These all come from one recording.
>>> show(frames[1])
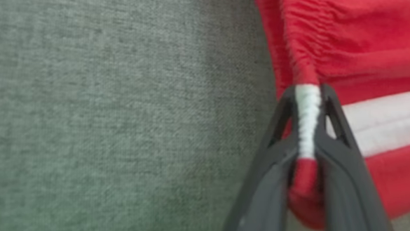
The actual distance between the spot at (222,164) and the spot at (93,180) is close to 3.7 cm.
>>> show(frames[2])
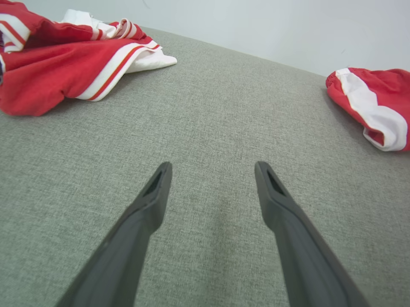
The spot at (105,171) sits 15.4 cm from the camera.
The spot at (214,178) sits 16.5 cm from the camera.
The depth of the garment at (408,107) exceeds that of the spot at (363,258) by 7.1 cm.
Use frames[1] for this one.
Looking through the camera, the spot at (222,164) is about 11.6 cm away.
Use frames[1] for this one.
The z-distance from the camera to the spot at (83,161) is 10.1 cm.
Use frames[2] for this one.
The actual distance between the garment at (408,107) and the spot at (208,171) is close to 23.8 cm.
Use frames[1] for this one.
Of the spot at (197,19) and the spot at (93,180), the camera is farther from the spot at (197,19).
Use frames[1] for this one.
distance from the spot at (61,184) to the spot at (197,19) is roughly 6.5 cm
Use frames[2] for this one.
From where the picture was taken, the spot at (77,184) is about 14.6 cm away.
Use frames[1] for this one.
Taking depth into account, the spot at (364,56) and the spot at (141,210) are 8.7 cm apart.
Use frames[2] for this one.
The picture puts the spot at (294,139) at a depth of 20.6 cm.
